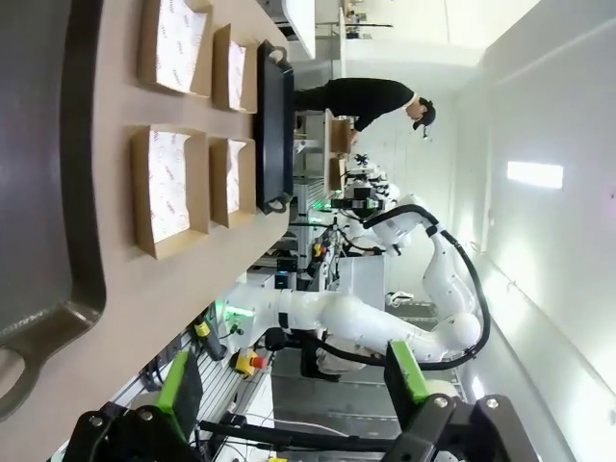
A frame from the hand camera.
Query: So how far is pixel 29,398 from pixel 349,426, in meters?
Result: 4.069m.
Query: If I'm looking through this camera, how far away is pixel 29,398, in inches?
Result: 7.4in.
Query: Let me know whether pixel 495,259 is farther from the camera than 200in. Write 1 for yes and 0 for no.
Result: 0
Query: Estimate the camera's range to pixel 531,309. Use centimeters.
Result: 259.0cm.
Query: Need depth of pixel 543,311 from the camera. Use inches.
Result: 93.7in.
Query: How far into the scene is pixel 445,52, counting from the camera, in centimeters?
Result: 360.6cm.
